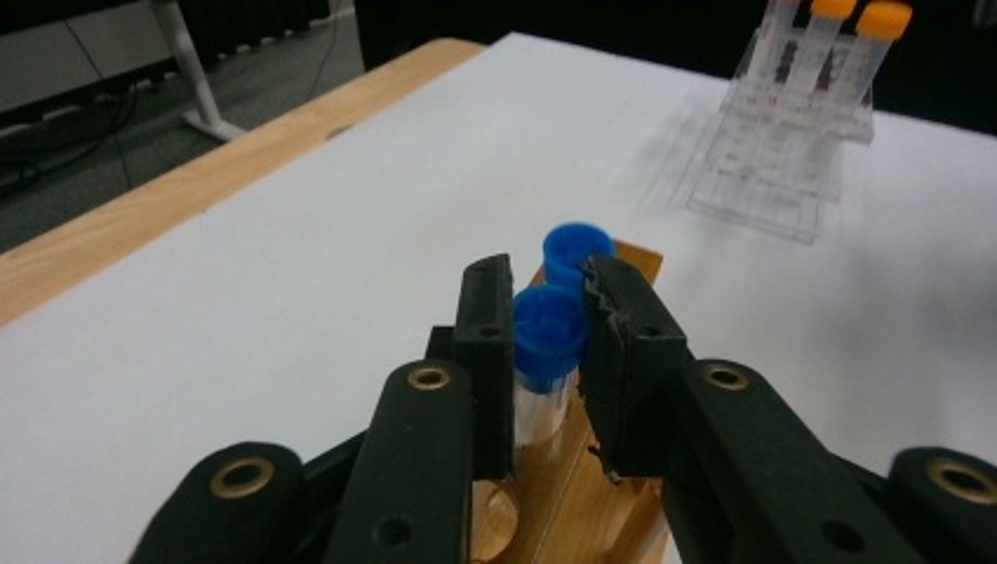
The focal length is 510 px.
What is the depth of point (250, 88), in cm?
191.9
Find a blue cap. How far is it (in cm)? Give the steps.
Pixel: (549, 311)
Opposite edges: (549, 285), (549, 391)
Apparent size = 391 - 285 = 106 px
True size ~ 1.9 cm
Depth = focal length * true size / apparent size = 510 * 1.9 / 106 = 9.1 cm
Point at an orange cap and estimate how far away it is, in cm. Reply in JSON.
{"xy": [887, 29], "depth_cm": 25.9}
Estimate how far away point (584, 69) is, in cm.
50.4
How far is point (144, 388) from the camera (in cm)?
23.0
